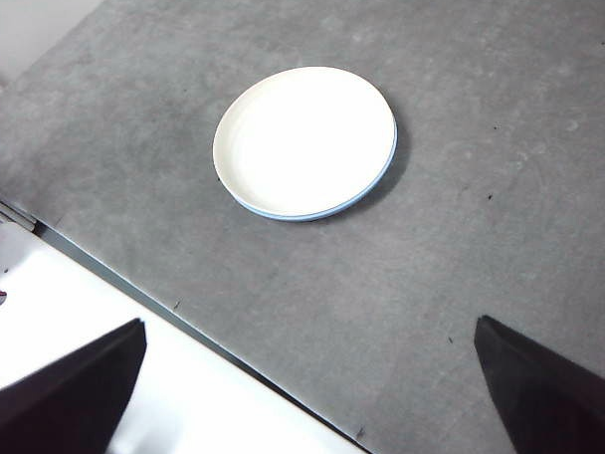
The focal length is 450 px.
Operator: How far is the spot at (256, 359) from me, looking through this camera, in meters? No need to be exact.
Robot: 0.41 m or so.
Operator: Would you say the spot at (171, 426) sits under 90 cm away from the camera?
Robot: Yes
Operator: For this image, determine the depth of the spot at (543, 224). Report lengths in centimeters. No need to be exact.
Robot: Depth: 41 cm.
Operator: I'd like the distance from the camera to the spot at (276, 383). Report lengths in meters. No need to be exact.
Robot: The depth is 0.40 m.
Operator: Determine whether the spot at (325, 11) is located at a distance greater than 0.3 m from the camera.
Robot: Yes
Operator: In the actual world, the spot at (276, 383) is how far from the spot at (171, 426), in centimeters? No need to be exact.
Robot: Just about 10 cm.
